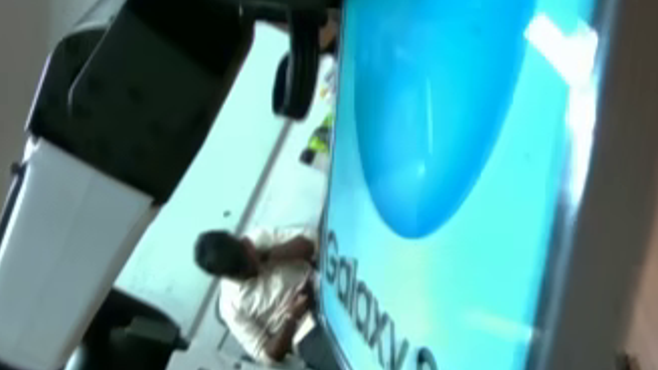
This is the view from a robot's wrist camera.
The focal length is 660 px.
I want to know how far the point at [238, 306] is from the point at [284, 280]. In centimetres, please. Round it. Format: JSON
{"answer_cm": 26}

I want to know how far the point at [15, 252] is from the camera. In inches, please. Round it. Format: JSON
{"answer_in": 12}

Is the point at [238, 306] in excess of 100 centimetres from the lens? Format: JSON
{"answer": true}

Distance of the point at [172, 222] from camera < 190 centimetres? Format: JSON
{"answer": false}

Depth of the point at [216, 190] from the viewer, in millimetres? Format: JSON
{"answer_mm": 3149}

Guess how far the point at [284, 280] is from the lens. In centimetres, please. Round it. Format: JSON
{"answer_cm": 286}

